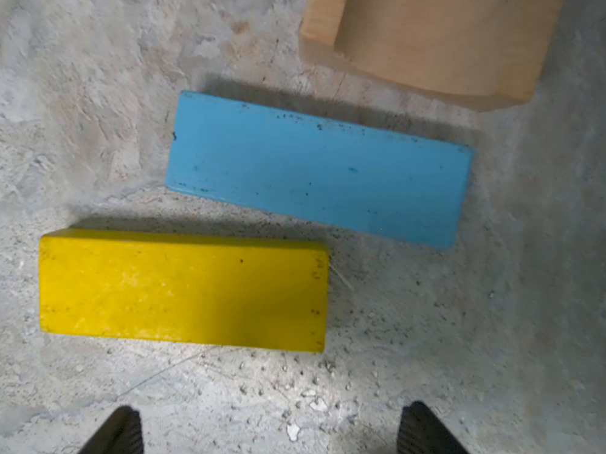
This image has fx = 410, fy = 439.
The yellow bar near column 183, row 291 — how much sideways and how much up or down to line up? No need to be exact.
Adjust 0.02m to the left and 0.01m up.
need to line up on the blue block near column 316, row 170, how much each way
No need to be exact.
Move the gripper 0.02m to the right and 0.04m up.
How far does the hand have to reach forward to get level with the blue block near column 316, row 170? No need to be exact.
0.05m more.
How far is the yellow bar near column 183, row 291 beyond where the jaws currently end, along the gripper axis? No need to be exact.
0.04m or so.
